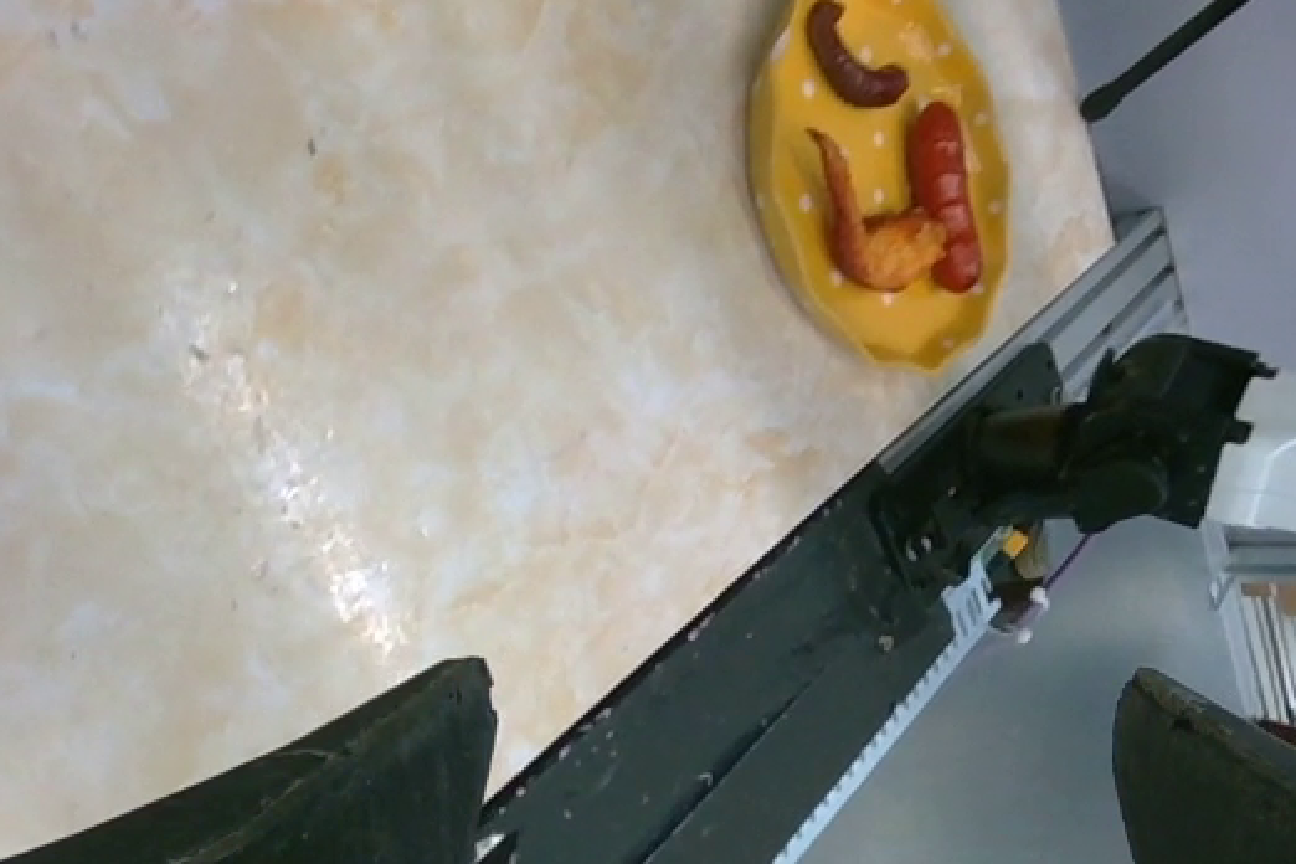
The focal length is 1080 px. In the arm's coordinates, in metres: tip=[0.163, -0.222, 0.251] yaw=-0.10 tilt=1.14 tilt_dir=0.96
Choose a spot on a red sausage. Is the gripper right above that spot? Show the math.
Red sausage: at (939, 177)
Spot straight below the gripper: (198, 647)
Error right in the picture ≈ 0.324 m
Error up in the picture ≈ 0.227 m
Picture right, in the arm's axes = (cos(yaw), sin(yaw)) = (cos(-0.10), sin(-0.10)) = (0.995, -0.100)
Picture up, in the arm's axes = (-sin(yaw), cos(yaw)) = (0.100, 0.995)
Move = error right · picture right + error up · picture up = 0.324 · (0.995, -0.100) + 0.227 · (0.100, 0.995) = (0.345, 0.193) m
Goal = tip + move = (0.163, -0.222) + (0.345, 0.193) = (0.508, -0.029) m
Length of the move = √(0.345² + 0.193²) = 0.395 m
Lined up (within 0.02 m)? 0.395 ≥ 0.02, so no
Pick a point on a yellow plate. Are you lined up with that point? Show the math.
Yellow plate: at (917, 326)
Spot straight below the gripper: (198, 647)
Error right in the picture ≈ 0.334 m
Error up in the picture ≈ 0.157 m
Picture right, in the arm's axes = (cos(yaw), sin(yaw)) = (cos(-0.10), sin(-0.10)) = (0.995, -0.100)
Picture up, in the arm's axes = (-sin(yaw), cos(yaw)) = (0.100, 0.995)
Move = error right · picture right + error up · picture up = 0.334 · (0.995, -0.100) + 0.157 · (0.100, 0.995) = (0.348, 0.123) m
Goal = tip + move = (0.163, -0.222) + (0.348, 0.123) = (0.511, -0.099) m
Length of the move = √(0.348² + 0.123²) = 0.369 m
Lined up (within 0.02 m)? 0.369 ≥ 0.02, so no
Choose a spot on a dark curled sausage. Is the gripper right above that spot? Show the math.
Dark curled sausage: at (865, 85)
Spot straight below the gripper: (198, 647)
Error right in the picture ≈ 0.271 m
Error up in the picture ≈ 0.256 m
Picture right, in the arm's axes = (cos(yaw), sin(yaw)) = (cos(-0.10), sin(-0.10)) = (0.995, -0.100)
Picture up, in the arm's axes = (-sin(yaw), cos(yaw)) = (0.100, 0.995)
Move = error right · picture right + error up · picture up = 0.271 · (0.995, -0.100) + 0.256 · (0.100, 0.995) = (0.295, 0.228) m
Goal = tip + move = (0.163, -0.222) + (0.295, 0.228) = (0.458, 0.006) m
Length of the move = √(0.295² + 0.228²) = 0.373 m
Lined up (within 0.02 m)? 0.373 ≥ 0.02, so no
